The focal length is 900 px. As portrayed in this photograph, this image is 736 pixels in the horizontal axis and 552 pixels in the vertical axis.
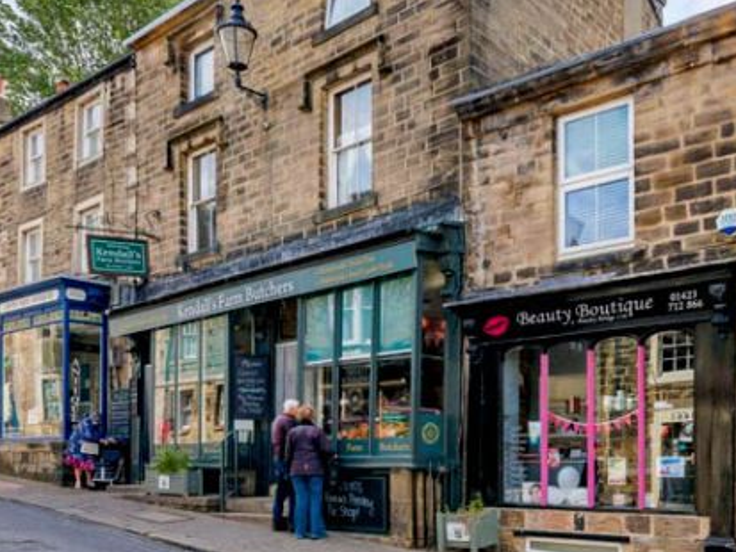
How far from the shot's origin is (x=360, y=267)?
1173 centimetres

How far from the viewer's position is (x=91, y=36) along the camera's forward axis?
29338 millimetres

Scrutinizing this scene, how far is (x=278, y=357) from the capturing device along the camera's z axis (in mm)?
14396

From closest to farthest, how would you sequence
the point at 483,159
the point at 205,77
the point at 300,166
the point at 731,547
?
the point at 731,547 → the point at 483,159 → the point at 300,166 → the point at 205,77

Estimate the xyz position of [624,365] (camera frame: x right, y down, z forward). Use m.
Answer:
(2.71, 0.95, 9.52)

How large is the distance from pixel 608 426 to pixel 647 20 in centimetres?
1090

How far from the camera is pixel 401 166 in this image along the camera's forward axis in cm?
1215

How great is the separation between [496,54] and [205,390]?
23.2ft

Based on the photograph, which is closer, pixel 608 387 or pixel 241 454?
pixel 608 387

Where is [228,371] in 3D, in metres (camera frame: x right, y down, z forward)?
(-2.17, 1.48, 14.07)

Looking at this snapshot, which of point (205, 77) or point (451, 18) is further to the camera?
point (205, 77)

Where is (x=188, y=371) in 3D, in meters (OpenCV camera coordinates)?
(-3.03, 1.60, 15.19)

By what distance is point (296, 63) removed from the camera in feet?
45.6

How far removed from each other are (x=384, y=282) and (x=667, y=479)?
14.1 feet

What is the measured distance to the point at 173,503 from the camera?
557 inches

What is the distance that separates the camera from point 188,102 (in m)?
16.1

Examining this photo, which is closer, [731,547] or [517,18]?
[731,547]

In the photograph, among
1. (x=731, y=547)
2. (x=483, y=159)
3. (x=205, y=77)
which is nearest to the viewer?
(x=731, y=547)

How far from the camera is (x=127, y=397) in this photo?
1671 centimetres

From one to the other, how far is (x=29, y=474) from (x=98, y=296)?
3.70m

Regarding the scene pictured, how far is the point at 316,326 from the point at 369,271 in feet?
5.23

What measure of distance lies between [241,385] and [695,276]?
751 cm

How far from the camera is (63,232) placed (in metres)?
19.2
